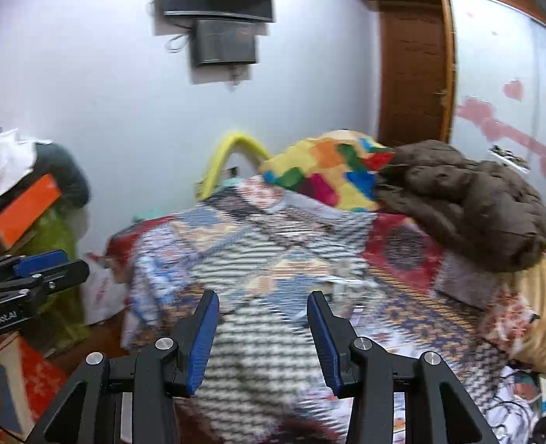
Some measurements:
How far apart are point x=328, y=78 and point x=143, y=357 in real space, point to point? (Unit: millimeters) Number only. 2238
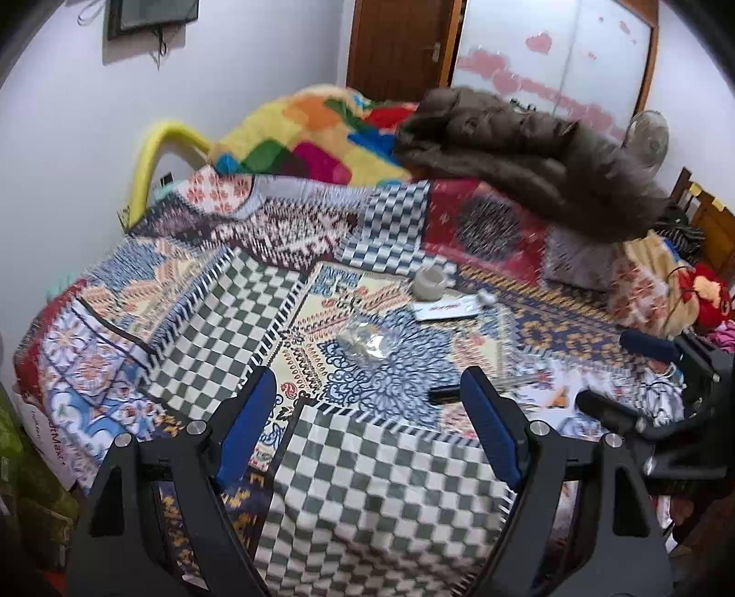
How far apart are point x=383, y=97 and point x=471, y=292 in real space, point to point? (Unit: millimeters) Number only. 2608
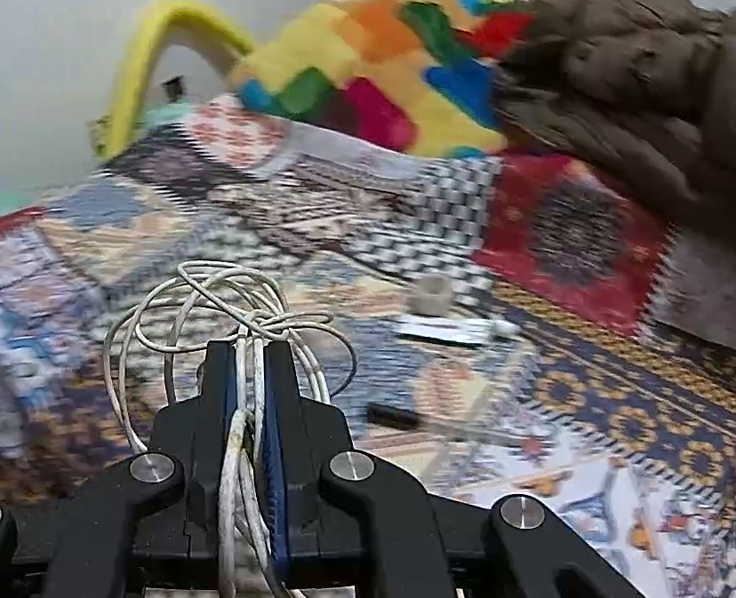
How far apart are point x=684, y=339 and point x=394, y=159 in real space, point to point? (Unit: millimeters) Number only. 429
